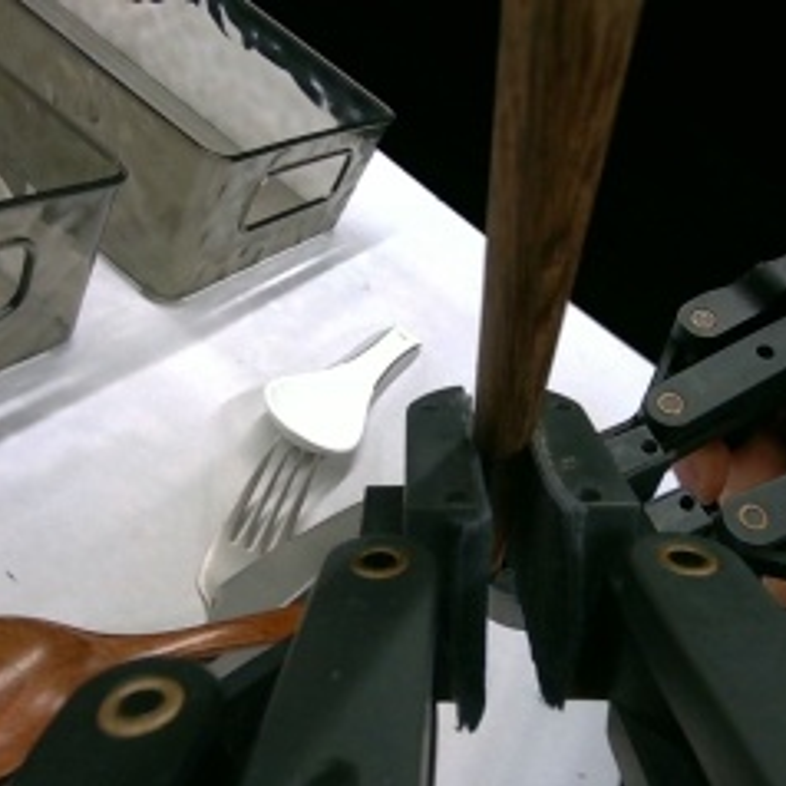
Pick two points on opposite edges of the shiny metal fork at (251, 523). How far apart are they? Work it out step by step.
Physical size: about 2.0 cm
Endpoints: (233, 513), (282, 540)
Size in the image = sqrt((282 - 233)^2 + (540 - 513)^2) = 56 px
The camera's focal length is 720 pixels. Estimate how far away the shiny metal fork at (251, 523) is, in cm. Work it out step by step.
Distance = focal length * physical size / size in the image = 720 * 2.0 / 56 = 25.7 cm
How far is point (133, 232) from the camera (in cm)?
29.6
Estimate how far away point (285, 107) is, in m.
0.41
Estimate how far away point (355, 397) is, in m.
0.31
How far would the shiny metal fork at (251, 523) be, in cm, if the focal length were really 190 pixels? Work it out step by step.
Distance = focal length * physical size / size in the image = 190 * 2.0 / 56 = 6.8 cm
